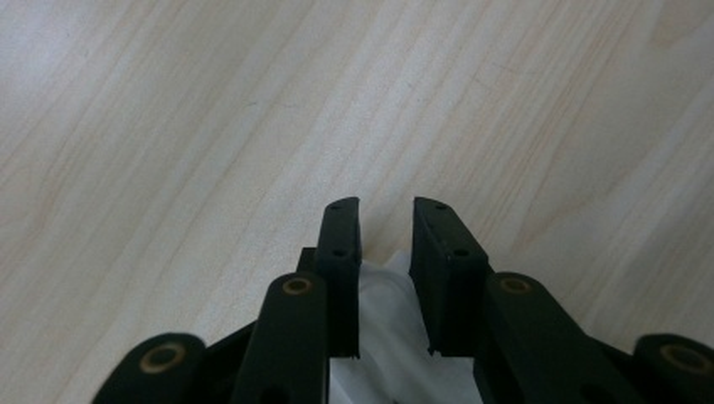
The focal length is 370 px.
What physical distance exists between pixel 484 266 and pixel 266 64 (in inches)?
4.40

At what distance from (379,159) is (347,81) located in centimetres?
3.2

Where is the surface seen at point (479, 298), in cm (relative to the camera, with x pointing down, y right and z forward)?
(2.0, 2.5, 7.5)

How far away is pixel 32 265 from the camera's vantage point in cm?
14.0

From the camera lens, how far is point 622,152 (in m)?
0.126

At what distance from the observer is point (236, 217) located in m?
0.136

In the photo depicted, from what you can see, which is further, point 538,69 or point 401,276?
point 538,69

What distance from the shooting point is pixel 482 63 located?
13.3 centimetres

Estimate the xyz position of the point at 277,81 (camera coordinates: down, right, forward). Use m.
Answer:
(-0.046, -0.031, 0.139)

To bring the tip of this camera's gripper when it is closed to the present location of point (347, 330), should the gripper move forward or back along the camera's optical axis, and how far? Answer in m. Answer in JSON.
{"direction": "back", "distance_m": 0.036}

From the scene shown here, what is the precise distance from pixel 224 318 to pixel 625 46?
17.4cm

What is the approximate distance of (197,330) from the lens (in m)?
0.133

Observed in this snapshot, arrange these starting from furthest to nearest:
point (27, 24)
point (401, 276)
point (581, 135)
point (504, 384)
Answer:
point (27, 24), point (581, 135), point (401, 276), point (504, 384)

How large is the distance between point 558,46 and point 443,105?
46 mm

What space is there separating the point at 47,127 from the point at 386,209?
0.139 meters

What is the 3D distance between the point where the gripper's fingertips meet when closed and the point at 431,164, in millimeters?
33

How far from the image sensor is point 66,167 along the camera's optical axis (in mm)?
143

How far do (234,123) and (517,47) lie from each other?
10.9cm

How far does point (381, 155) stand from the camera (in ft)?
0.438

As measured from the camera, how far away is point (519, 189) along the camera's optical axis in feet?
0.421

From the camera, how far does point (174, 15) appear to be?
145mm

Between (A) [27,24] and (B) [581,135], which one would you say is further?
(A) [27,24]

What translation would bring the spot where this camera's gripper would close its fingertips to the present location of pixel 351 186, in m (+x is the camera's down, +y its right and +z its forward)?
(-0.013, -0.012, 0.020)

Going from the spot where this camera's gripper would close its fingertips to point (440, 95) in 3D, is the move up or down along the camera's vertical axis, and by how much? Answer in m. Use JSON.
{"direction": "up", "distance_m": 0.047}

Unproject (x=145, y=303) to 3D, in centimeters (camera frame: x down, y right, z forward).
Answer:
(3.8, -7.9, 13.5)

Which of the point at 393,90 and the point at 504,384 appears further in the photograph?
the point at 393,90

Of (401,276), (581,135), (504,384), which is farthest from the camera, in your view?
(581,135)
